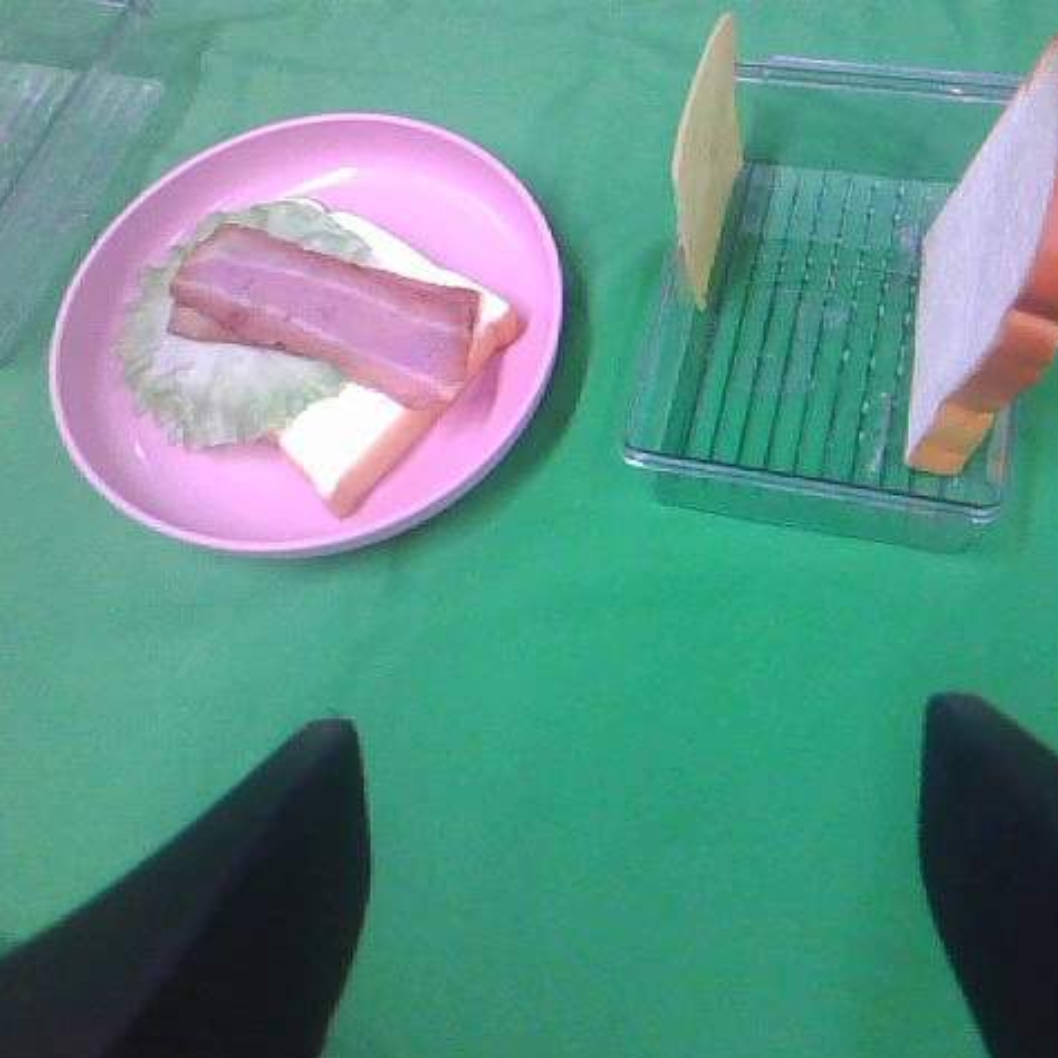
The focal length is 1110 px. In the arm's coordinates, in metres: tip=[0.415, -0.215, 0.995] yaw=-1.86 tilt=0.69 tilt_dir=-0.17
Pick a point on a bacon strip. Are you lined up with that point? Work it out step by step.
Bacon strip: at (255, 289)
Going straight down, the gripper lands at: (681, 839)
Error right in the picture ≈ -0.169 m
Error up in the picture ≈ 0.213 m
Picture right, in the arm's axes = (cos(yaw), sin(yaw)) = (cos(-1.86), sin(-1.86)) = (-0.285, -0.958)
Picture up, in the arm's axes = (-sin(yaw), cos(yaw)) = (0.958, -0.285)
Move = error right × picture right + error up × picture up = -0.169 × (-0.285, -0.958) + 0.213 × (0.958, -0.285) = (0.252, 0.101) m
Goal = tip + move = (0.415, -0.215) + (0.252, 0.101) = (0.667, -0.114) m
Length of the move = √(0.252² + 0.101²) = 0.271 m
Lined up (within 0.02 m)? 0.271 ≥ 0.02, so no
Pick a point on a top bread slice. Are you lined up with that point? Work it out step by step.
Top bread slice: at (1014, 246)
Going straight down, the gripper lands at: (681, 839)
Error right in the picture ≈ 0.106 m
Error up in the picture ≈ 0.172 m
Picture right, in the arm's axes = (cos(yaw), sin(yaw)) = (cos(-1.86), sin(-1.86)) = (-0.285, -0.958)
Picture up, in the arm's axes = (-sin(yaw), cos(yaw)) = (0.958, -0.285)
Move = error right × picture right + error up × picture up = 0.106 × (-0.285, -0.958) + 0.172 × (0.958, -0.285) = (0.135, -0.151) m
Goal = tip + move = (0.415, -0.215) + (0.135, -0.151) = (0.550, -0.366) m
Length of the move = √(0.135² + (-0.151)²) = 0.203 m
Lined up (within 0.02 m)? 0.203 ≥ 0.02, so no
